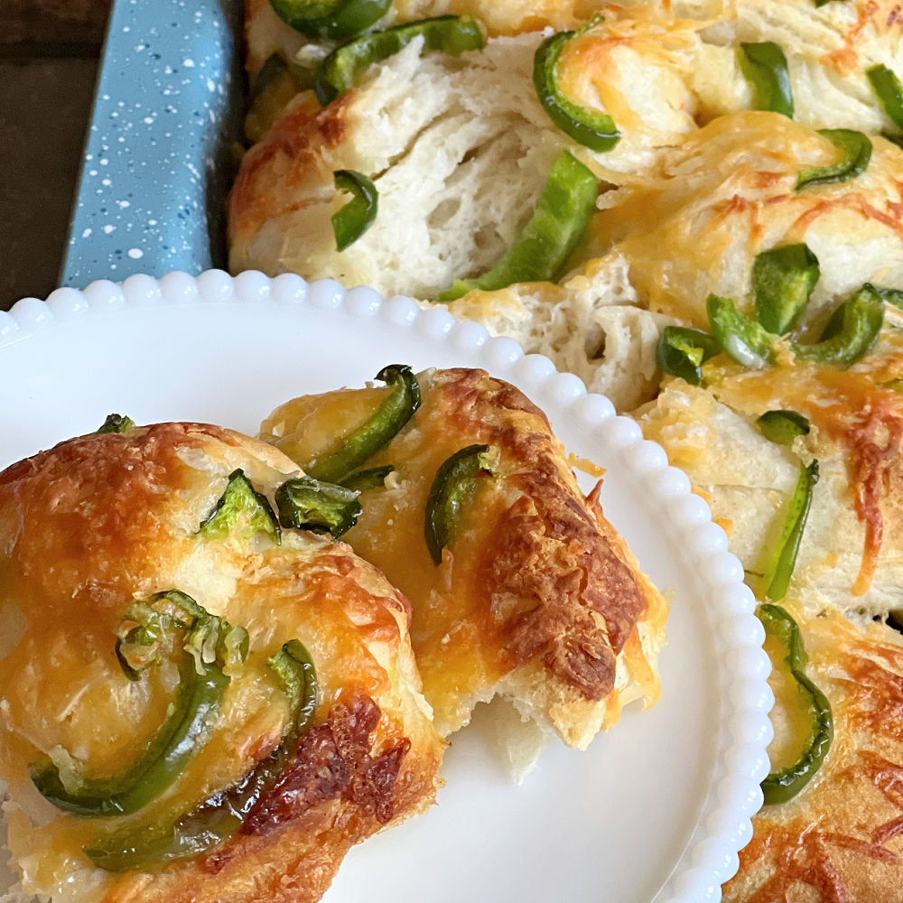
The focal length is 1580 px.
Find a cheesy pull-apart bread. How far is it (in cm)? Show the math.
Location: (486, 548)
Edges: (358, 391), (619, 713)
Size in pixels = sqrt((619 - 358)^2 + (713 - 391)^2) = 414 px
True size ≈ 7.5 cm
Depth = focal length * true size / size in pixels = 1580 * 7.5 / 414 = 28.6 cm
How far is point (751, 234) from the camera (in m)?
0.374
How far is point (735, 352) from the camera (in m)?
0.369
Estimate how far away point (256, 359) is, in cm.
33.6
